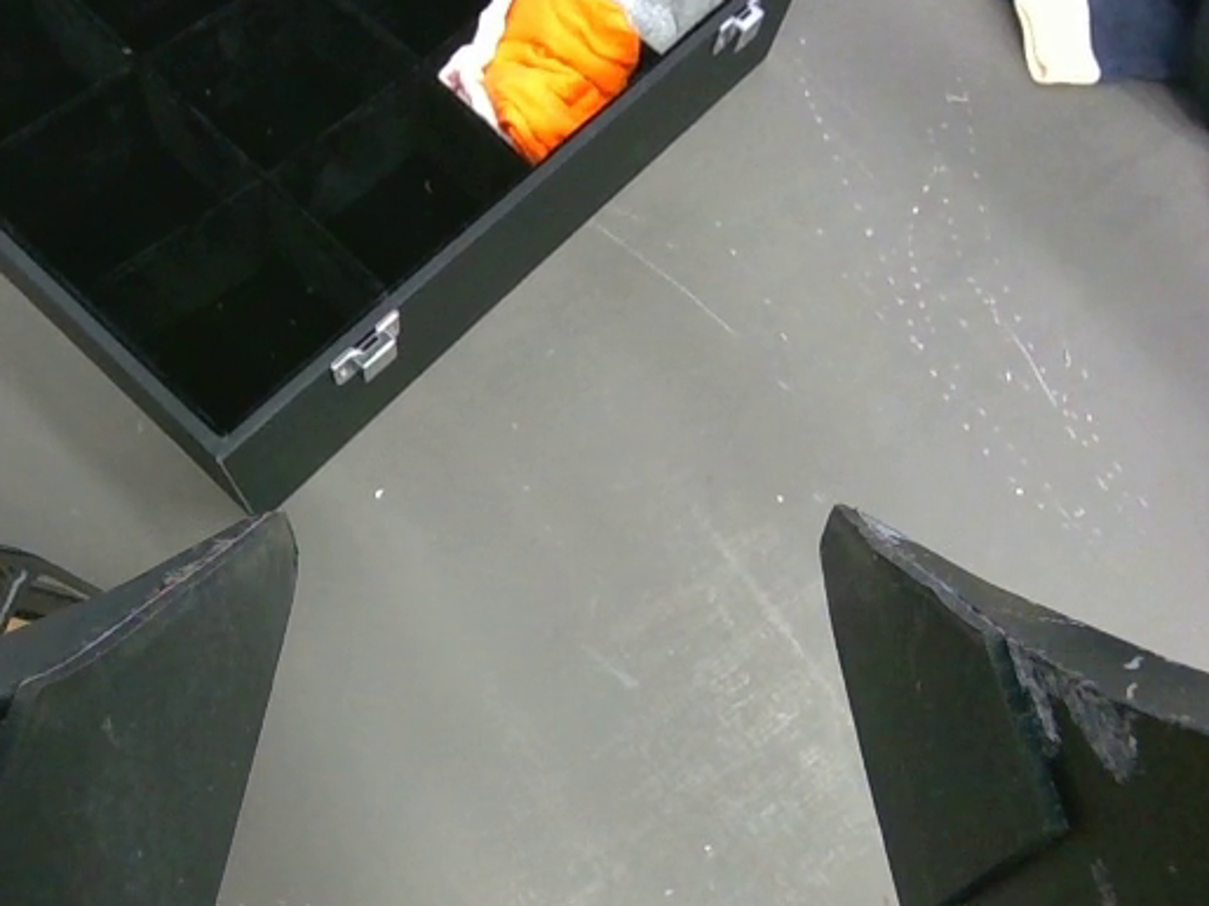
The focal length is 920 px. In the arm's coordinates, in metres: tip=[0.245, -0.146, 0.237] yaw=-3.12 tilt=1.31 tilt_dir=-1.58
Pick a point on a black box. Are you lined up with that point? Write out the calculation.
Black box: at (146, 69)
Going straight down, the gripper lands at: (498, 712)
Offset right in the image: about -0.149 m
Offset up in the image: about 0.233 m
Image right, in the arm's axes = (cos(yaw), sin(yaw)) = (cos(-3.12), sin(-3.12)) = (-1.000, -0.022)
Image up, in the arm's axes = (-sin(yaw), cos(yaw)) = (0.022, -1.000)
Move = offset right * image right + offset up * image up = -0.149 * (-1.000, -0.022) + 0.233 * (0.022, -1.000) = (0.154, -0.230) m
Goal = tip + move = (0.245, -0.146) + (0.154, -0.230) = (0.399, -0.376) m
Distance to move = sqrt(0.154^2 + (-0.230)^2) = 0.277 m
Lined up (within 0.02 m)? 0.277 >= 0.02, so no
